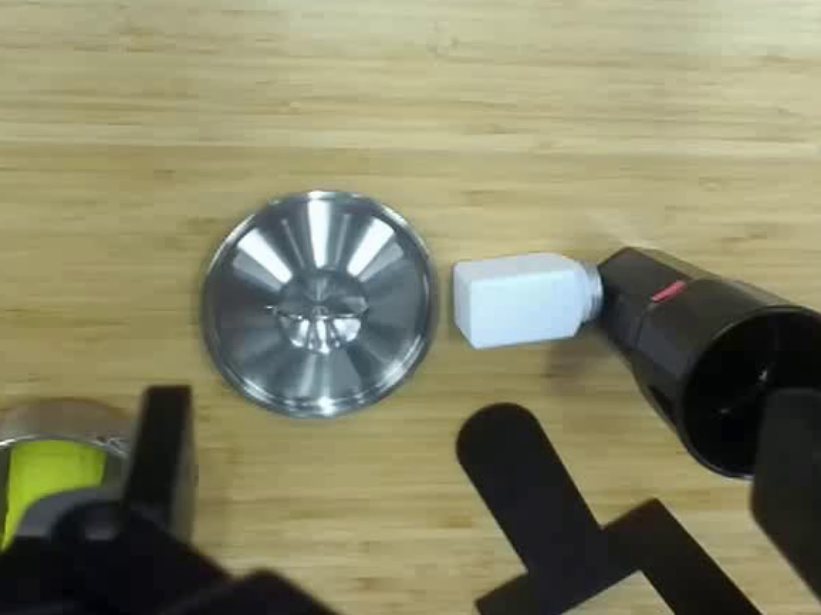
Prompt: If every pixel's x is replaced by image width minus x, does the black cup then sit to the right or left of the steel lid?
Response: left

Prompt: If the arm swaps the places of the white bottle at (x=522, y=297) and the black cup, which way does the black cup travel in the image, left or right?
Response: left

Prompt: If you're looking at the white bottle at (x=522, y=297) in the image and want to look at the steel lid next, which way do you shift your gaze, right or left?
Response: left

